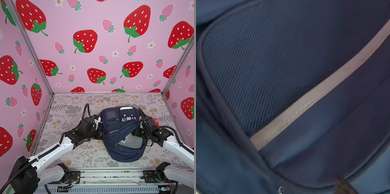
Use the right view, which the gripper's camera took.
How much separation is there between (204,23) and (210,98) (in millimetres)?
61

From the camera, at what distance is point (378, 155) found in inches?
5.48

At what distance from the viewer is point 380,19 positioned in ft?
0.652

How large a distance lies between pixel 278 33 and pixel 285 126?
0.258 ft

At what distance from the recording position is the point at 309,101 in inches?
6.11

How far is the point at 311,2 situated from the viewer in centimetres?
20.2

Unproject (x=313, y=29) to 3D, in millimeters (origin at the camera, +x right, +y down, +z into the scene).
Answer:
(18, -60, 190)

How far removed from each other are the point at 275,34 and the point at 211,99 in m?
0.077

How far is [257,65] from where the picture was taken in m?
0.157

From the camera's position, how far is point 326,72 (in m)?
0.172

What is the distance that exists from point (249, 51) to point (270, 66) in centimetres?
2.1

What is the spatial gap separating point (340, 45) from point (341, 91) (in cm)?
4.7

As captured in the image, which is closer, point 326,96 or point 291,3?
point 326,96

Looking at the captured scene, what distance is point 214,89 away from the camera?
13.7cm

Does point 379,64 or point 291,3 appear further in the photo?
point 291,3

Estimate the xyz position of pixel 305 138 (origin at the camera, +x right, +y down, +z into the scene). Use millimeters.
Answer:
(7, 26, 143)

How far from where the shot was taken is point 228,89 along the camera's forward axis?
5.58 inches

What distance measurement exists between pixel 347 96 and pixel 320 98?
0.068 feet

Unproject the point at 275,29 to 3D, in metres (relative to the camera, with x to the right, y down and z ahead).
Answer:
(-0.017, -0.056, 0.174)

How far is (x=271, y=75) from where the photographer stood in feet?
0.519
